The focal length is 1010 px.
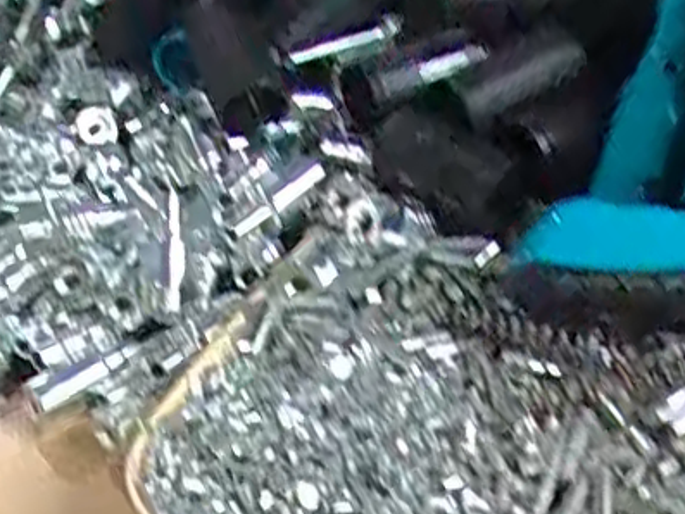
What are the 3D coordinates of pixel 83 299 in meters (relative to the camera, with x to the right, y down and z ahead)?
(-0.109, 0.018, 0.420)

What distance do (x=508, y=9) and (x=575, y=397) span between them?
0.242m

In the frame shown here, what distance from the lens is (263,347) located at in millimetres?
360

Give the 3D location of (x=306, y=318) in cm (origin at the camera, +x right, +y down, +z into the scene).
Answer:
(-1.3, 2.3, 37.1)

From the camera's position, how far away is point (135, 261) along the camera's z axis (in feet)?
1.433

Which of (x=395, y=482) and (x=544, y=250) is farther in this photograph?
(x=544, y=250)

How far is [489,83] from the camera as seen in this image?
1.511 feet

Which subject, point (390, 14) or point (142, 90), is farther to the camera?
point (142, 90)

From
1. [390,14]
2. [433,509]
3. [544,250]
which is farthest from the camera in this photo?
[390,14]

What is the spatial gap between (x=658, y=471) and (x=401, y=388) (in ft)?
0.295

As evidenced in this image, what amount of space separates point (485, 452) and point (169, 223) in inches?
7.21

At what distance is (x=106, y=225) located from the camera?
45.9 cm

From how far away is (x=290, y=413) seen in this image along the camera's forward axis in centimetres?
32.8

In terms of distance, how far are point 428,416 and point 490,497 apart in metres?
0.045

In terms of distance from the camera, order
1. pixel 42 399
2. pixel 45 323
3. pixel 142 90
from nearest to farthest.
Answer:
pixel 42 399, pixel 45 323, pixel 142 90

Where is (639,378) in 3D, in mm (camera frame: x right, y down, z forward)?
(94, 39, 319)

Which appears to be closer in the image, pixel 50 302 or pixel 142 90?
pixel 50 302

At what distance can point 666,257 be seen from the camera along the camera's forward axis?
334mm

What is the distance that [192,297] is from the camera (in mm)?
420

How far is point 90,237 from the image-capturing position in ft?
1.477

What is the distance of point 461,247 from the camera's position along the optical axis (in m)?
0.405

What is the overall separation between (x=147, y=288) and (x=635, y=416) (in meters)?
0.202

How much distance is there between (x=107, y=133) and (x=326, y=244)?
0.193 meters
